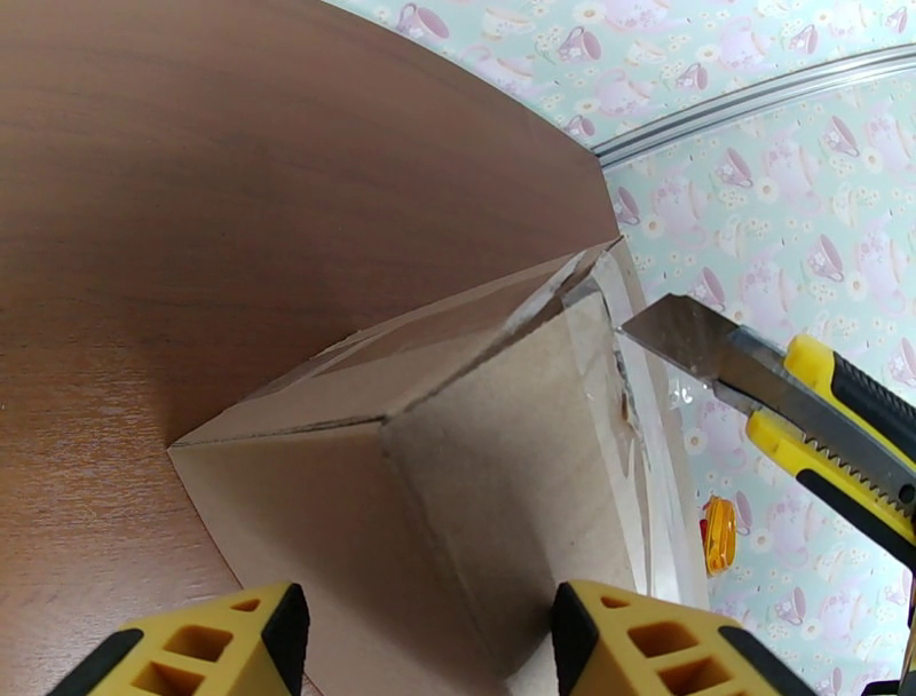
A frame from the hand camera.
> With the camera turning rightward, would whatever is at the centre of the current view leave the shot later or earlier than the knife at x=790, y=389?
earlier
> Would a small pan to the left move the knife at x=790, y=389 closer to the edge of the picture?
yes
